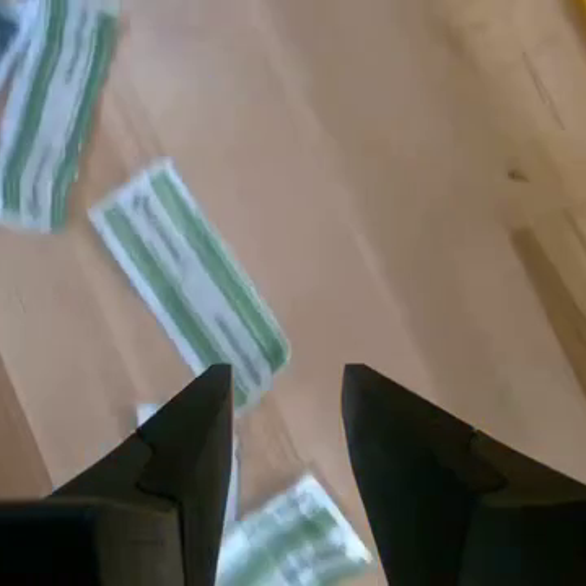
For a viewer looking at a mirror reflection of this photo, which item sits on the right-hand side, the green-white strip packet at 196,290 or the long green-white strip at 293,544? the green-white strip packet
Cropping away the half of the image without the green-white strip packet at 196,290, which half would be kept, left or right? left
